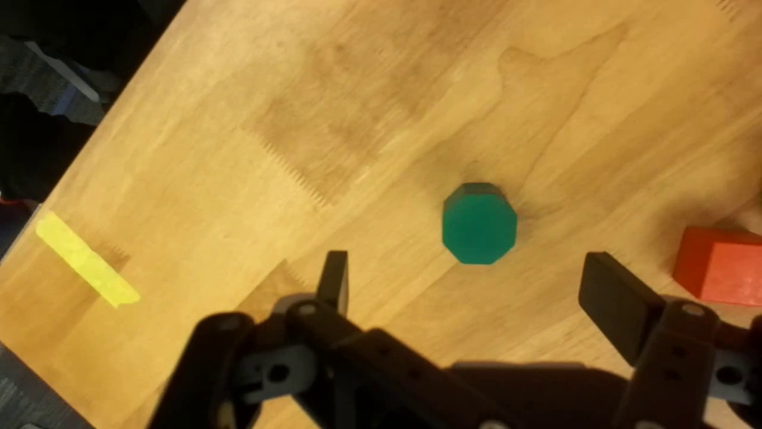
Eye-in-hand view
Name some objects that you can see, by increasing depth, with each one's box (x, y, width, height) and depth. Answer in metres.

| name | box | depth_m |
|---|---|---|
| red block | [673, 227, 89, 79] | 0.215 |
| green octagonal block | [442, 183, 76, 82] | 0.218 |
| yellow tape strip | [36, 212, 104, 95] | 0.317 |

